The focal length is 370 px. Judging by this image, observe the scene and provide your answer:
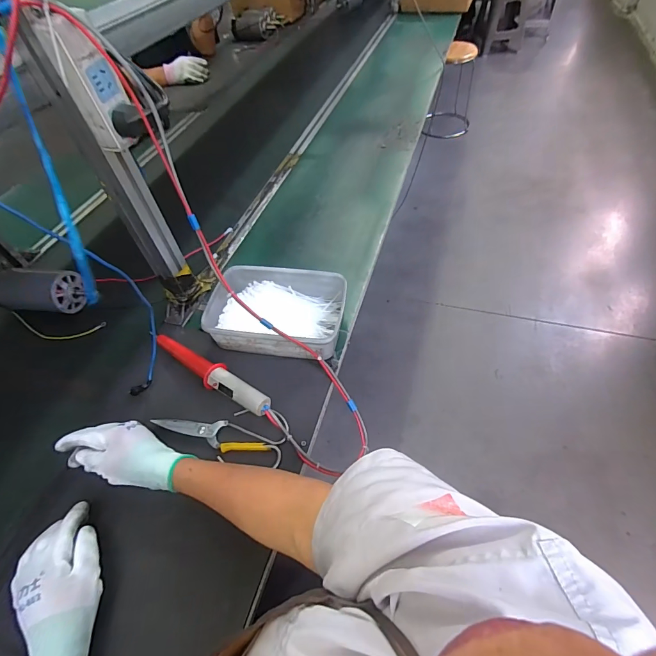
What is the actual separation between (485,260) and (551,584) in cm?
173.1

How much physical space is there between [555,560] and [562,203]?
7.682 feet

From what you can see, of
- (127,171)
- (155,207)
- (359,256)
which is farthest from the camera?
(359,256)

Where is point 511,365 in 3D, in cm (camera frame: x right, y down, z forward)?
(69.9, 14.4, 140.2)

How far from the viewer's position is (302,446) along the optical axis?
0.534 metres

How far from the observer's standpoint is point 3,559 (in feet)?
1.614

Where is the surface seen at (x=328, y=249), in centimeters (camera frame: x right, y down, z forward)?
(0.0, -16.7, 78.7)

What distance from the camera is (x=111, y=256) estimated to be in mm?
937

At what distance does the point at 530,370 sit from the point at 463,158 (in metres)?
1.554

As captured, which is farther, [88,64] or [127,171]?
[127,171]

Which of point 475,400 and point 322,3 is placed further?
point 322,3

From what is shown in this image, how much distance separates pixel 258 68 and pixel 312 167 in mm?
845

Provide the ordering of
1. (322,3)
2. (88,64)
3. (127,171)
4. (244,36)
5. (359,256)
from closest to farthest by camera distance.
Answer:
1. (88,64)
2. (127,171)
3. (359,256)
4. (244,36)
5. (322,3)

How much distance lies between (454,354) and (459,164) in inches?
56.16

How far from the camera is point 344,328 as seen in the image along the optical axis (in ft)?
2.172

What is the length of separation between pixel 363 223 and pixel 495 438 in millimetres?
894

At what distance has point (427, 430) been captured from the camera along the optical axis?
1.299 meters

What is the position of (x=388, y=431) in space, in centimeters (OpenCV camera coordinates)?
(20.8, 35.7, 127.5)

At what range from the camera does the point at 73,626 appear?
1.296 feet

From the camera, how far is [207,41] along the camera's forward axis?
1613 millimetres

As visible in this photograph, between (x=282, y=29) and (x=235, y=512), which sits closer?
(x=235, y=512)

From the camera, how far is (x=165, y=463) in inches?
19.43

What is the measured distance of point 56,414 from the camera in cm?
60.2
